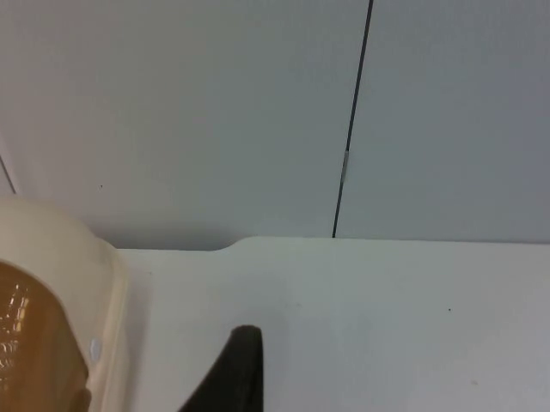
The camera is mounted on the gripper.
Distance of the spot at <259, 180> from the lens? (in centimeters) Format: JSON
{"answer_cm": 63.1}
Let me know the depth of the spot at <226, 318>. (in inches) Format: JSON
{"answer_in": 23.9}
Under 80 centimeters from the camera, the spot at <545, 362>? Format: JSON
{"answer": true}
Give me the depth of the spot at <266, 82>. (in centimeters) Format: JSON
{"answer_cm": 53.1}
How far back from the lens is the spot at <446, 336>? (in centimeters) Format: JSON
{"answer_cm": 59.7}
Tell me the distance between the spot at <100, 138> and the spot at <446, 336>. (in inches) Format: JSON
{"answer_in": 17.6}
